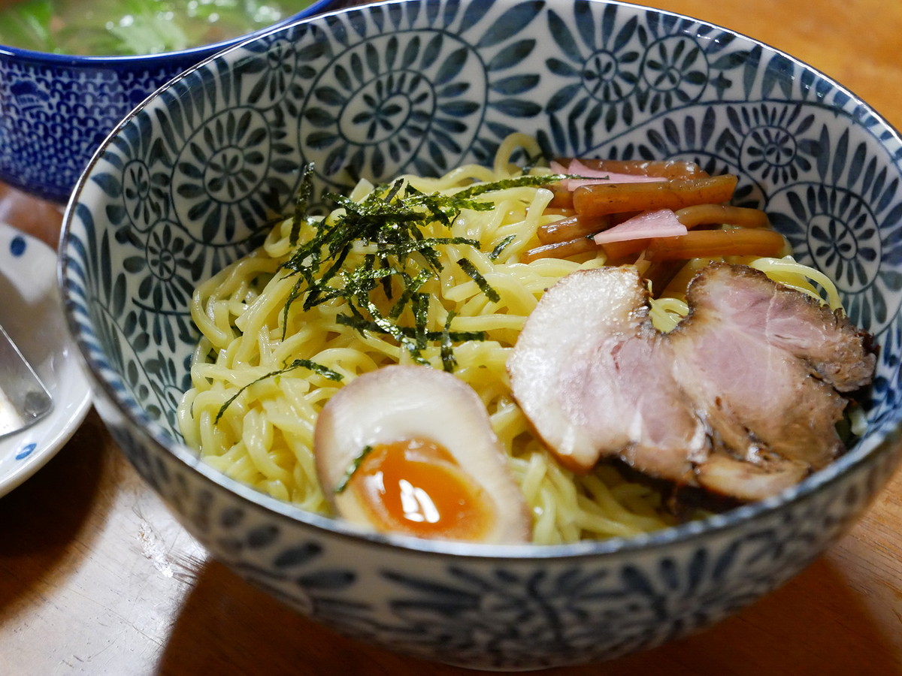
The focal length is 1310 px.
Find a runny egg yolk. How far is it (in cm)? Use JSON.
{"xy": [420, 491], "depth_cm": 28.5}
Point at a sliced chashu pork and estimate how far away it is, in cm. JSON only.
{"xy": [690, 380], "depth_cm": 31.3}
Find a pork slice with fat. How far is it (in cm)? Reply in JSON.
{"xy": [603, 378], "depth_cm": 31.4}
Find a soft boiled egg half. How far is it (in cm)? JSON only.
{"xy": [416, 460], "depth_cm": 29.0}
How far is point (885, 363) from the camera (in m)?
0.321
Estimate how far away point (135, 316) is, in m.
0.331
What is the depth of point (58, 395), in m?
0.369
